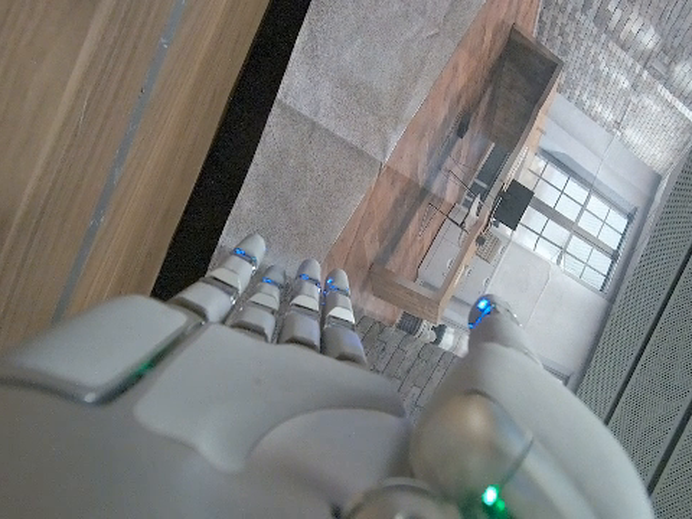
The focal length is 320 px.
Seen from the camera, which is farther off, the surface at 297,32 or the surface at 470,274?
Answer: surface at 470,274
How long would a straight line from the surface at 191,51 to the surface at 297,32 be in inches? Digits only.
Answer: 9.3
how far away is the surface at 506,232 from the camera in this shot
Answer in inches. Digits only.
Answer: 23.6
